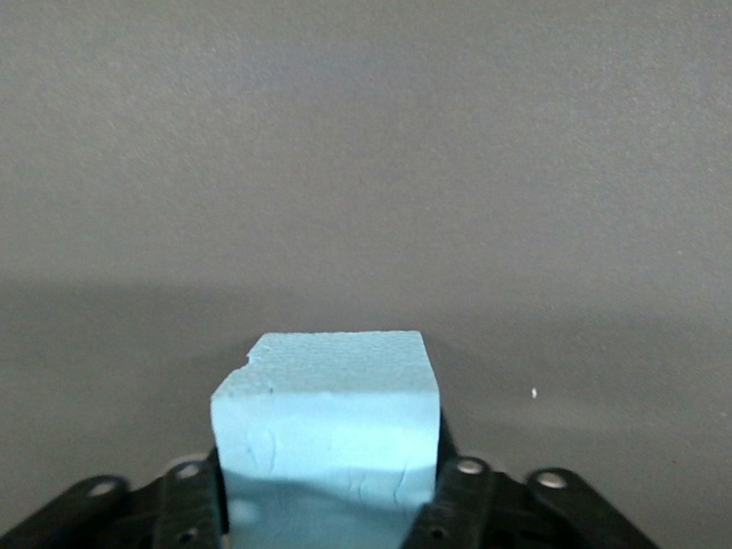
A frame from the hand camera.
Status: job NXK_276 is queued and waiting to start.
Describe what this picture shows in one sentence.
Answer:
A light blue, foam-like block sits between the black fingers of a gripper, against a plain grey surface.
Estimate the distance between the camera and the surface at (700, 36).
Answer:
Roughly 15.1 centimeters
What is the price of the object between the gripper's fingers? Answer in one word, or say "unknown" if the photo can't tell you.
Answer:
Unknown
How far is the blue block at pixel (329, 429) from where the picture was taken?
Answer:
Roughly 11.0 centimeters
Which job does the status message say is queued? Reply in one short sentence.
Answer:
The queued job is NXK_276.
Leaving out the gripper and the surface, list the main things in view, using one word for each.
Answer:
Block
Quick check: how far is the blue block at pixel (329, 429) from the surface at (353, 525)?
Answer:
Roughly 2.9 centimeters
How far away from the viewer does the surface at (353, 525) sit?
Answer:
Roughly 11.6 centimeters
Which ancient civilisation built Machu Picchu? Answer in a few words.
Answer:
The Inca civilisation
